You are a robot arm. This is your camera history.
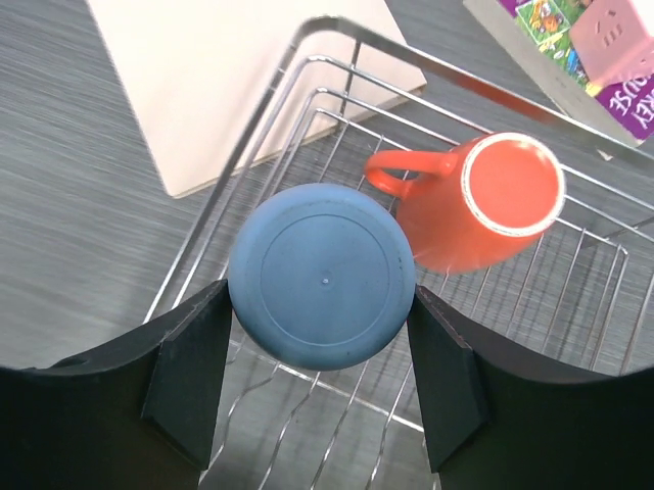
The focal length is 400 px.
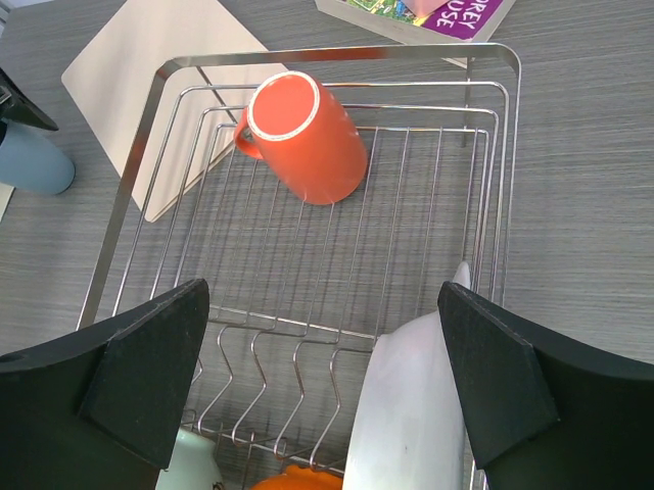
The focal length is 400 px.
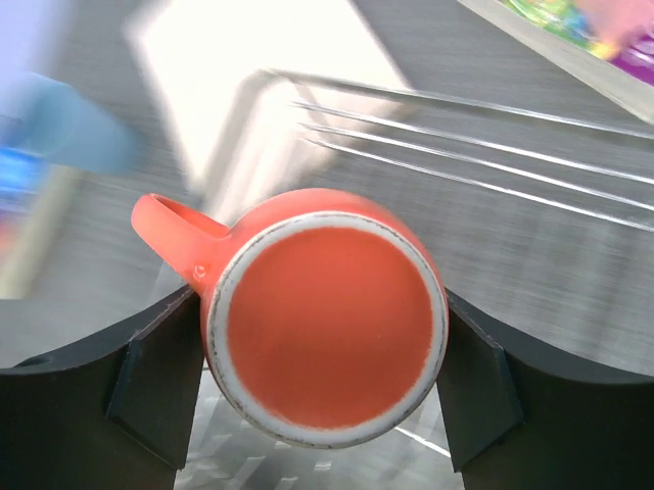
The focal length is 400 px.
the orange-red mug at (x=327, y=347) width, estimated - 57mm
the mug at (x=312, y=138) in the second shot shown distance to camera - 287mm
